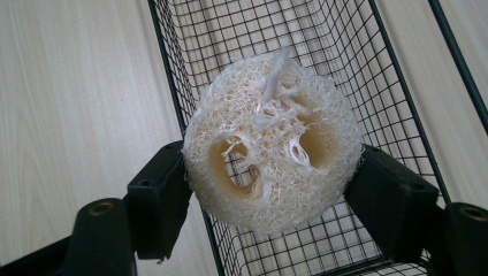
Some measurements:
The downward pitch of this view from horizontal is 83 deg.
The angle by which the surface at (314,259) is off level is 0 deg.
